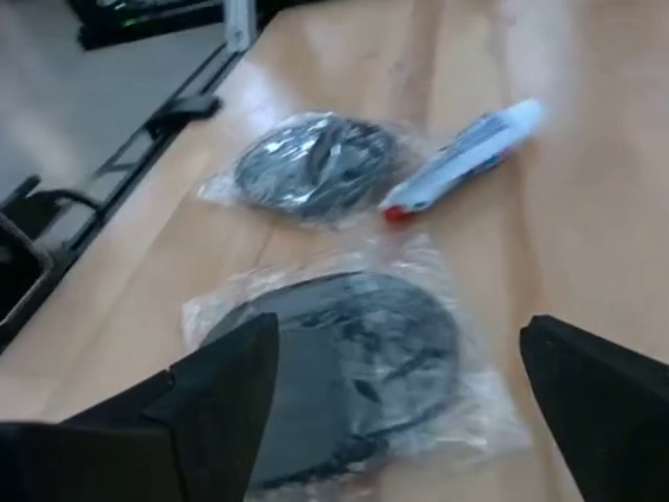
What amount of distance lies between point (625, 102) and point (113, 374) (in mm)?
271

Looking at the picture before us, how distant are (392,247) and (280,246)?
0.053 m

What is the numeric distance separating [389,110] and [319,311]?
0.527ft

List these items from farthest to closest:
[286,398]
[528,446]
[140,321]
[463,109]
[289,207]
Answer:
[463,109]
[289,207]
[140,321]
[286,398]
[528,446]

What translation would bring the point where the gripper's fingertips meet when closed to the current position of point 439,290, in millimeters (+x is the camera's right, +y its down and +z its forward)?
(25, -4, 61)

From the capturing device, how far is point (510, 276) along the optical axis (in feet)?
0.543

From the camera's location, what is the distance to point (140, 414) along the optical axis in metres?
0.061

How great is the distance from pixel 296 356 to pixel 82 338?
10.6 cm

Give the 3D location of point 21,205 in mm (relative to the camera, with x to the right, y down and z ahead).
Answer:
(-157, -23, 232)

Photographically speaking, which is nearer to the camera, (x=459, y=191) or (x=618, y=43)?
(x=459, y=191)

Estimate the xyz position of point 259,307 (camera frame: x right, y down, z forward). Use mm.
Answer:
(-29, 22, 178)

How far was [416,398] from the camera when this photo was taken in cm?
13.9

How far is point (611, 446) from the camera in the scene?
0.239 feet

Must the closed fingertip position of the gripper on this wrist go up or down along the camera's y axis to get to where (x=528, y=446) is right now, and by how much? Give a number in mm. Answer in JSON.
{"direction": "down", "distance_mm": 35}

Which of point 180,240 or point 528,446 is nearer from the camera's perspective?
point 528,446

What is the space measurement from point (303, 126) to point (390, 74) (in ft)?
0.305

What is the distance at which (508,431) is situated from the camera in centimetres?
12.7

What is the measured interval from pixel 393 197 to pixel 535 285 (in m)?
0.067

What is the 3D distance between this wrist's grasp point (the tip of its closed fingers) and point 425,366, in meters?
0.044

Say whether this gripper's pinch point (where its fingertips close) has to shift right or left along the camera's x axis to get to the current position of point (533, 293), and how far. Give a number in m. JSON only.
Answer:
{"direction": "right", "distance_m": 0.055}

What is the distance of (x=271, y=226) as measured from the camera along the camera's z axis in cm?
22.5

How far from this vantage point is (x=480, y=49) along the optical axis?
1.020 ft

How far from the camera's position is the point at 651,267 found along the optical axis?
0.501 feet

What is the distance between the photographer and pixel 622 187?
0.183m

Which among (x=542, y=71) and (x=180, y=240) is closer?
(x=180, y=240)

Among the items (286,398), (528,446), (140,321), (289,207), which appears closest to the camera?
(528,446)

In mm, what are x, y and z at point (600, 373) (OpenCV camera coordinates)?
(46, 21, 75)
